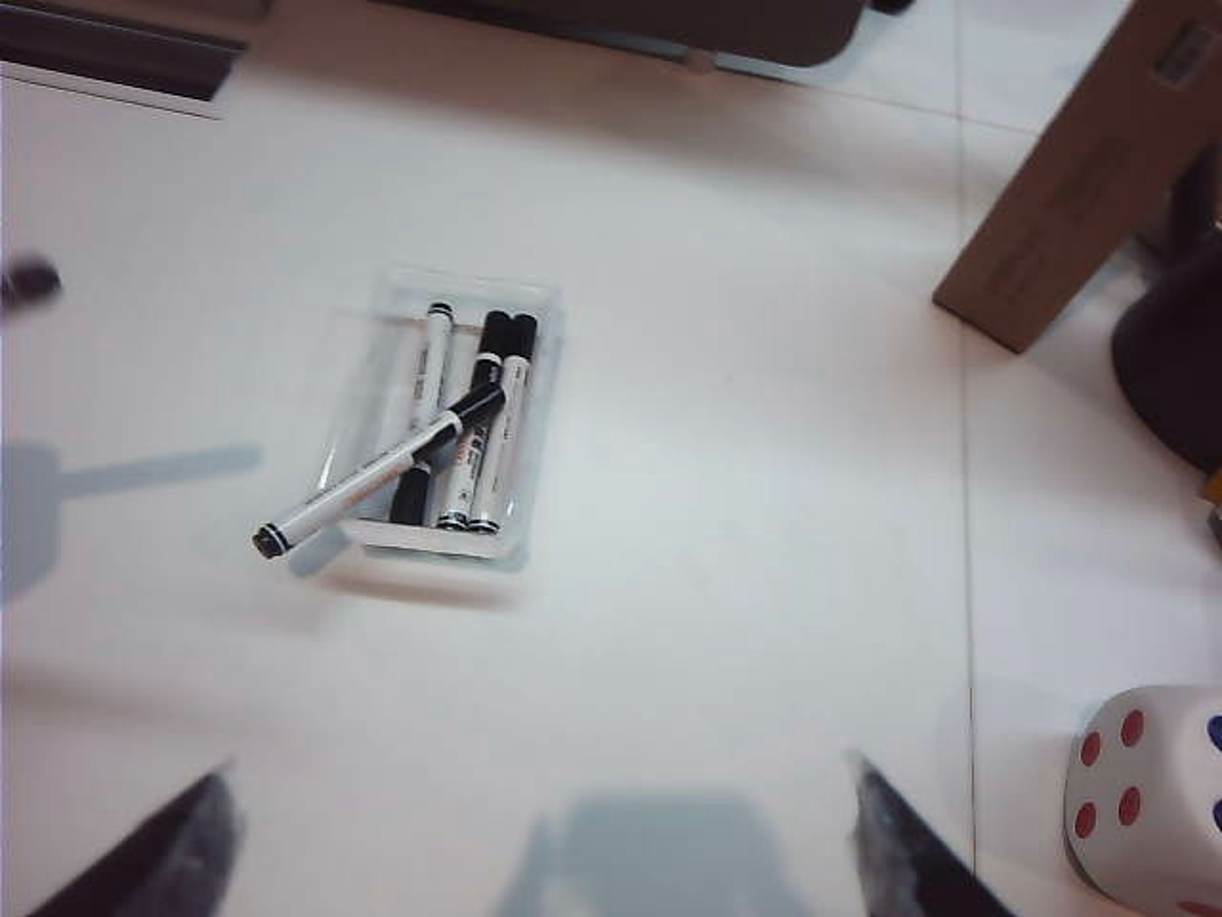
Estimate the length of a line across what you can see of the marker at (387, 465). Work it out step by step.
True size: about 14.6 cm
Opposite edges: (257, 550), (503, 391)
Apparent size = sqrt((503 - 257)^2 + (550 - 391)^2) = 293 px
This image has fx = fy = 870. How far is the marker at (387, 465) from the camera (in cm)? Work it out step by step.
Depth = focal length * true size / apparent size = 870 * 14.6 / 293 = 43.4 cm
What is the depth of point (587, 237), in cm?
56.3
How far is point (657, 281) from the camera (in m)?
0.549
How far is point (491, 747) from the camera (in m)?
0.395
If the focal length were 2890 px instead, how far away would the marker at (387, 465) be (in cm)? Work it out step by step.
Depth = focal length * true size / apparent size = 2890 * 14.6 / 293 = 144.0 cm
